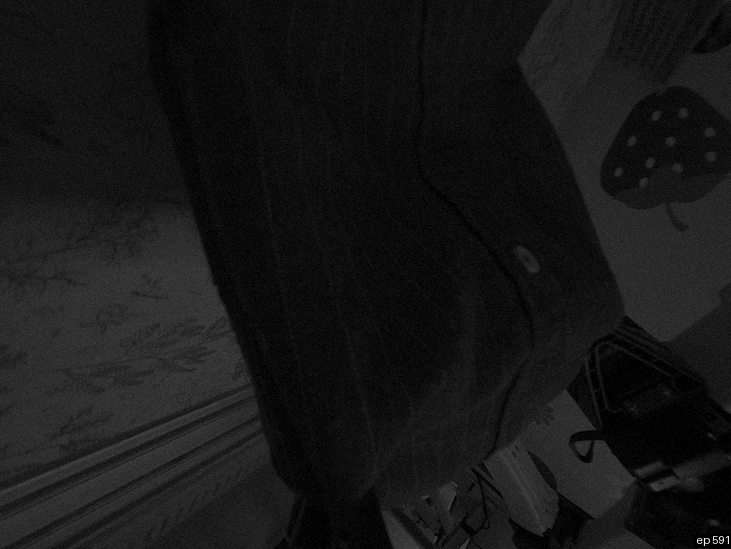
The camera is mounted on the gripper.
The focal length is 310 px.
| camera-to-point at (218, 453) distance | 22.4 centimeters. |
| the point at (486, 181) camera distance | 17.5 centimeters. |
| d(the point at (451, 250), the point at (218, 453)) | 22.9 centimeters. |
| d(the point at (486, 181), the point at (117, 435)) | 22.9 centimeters. |
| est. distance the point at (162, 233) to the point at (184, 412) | 11.5 centimeters. |
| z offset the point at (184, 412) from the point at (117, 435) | 3.2 centimeters. |
